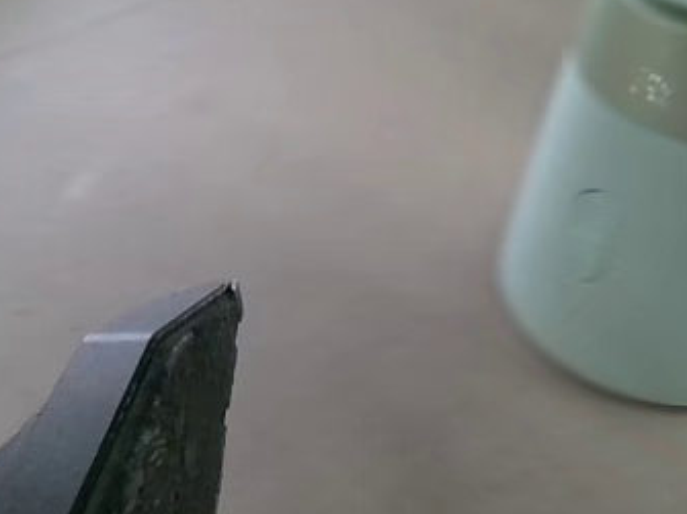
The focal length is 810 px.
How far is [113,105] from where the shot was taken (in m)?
0.278

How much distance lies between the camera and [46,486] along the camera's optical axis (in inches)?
2.51

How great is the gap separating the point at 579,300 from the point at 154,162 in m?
0.138

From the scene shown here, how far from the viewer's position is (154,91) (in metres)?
0.284

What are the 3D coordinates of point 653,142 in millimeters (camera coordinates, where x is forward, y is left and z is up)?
(157, -63, 23)

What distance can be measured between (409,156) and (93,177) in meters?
0.095

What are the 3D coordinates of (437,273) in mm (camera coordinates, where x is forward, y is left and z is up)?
(213, -26, -4)

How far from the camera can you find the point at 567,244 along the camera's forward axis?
0.593 feet

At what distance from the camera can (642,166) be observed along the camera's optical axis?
6.32 inches

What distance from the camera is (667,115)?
153 mm

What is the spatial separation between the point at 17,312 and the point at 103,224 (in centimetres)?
3.6

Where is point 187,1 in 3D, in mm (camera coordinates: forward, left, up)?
(335, 62, 105)

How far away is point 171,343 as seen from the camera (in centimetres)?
7.9

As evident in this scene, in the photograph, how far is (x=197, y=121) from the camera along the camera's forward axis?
26.9 centimetres

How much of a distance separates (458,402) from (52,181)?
141 millimetres

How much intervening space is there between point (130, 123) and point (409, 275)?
114 mm

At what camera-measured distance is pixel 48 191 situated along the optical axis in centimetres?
24.5
